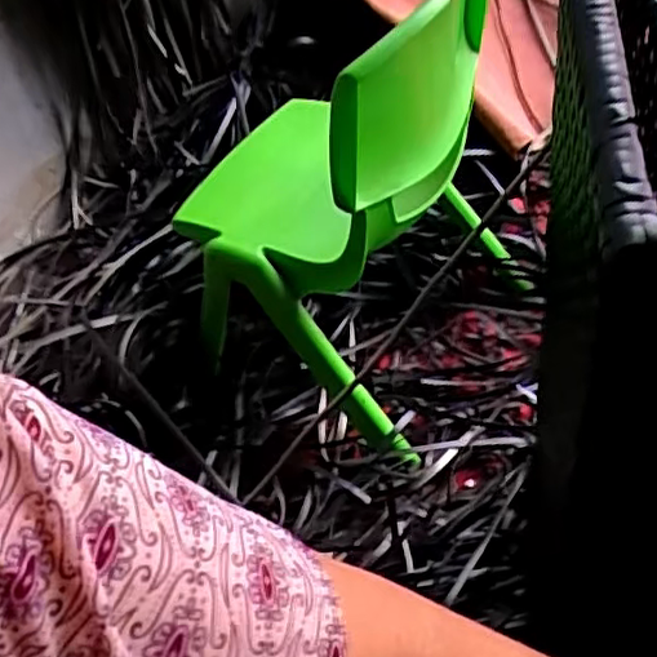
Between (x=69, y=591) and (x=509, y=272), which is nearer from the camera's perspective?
(x=69, y=591)

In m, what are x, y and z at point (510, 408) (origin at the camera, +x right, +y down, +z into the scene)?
(0.233, 0.102, 1.008)

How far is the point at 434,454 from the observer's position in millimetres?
929

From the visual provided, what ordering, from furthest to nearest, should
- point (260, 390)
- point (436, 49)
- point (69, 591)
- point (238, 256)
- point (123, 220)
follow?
point (123, 220) → point (260, 390) → point (238, 256) → point (436, 49) → point (69, 591)

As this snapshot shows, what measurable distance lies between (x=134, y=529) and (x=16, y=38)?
126.6 centimetres

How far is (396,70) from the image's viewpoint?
0.660 metres

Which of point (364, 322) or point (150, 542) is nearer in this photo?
point (150, 542)

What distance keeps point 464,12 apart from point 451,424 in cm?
48.3

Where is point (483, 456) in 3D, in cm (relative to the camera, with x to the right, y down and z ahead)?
(19.1, 15.7, 96.9)

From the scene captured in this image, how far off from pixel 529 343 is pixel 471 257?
0.169 m

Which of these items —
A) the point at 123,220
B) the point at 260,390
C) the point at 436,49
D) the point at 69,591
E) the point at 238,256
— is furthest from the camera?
the point at 123,220

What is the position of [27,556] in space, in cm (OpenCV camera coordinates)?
(-6.8, 5.2, 18.1)

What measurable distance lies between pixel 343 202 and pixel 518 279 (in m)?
0.463

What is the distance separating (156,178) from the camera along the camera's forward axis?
4.586ft

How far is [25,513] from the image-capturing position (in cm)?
18.6

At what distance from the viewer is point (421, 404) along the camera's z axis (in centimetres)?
100.6

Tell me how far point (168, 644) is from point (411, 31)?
57.1 cm

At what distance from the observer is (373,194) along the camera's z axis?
0.754m

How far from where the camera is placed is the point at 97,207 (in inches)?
61.93

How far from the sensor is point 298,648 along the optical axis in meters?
0.227

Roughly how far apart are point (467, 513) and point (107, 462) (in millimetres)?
750

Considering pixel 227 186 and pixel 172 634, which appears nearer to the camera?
pixel 172 634

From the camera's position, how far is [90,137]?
1.464 metres
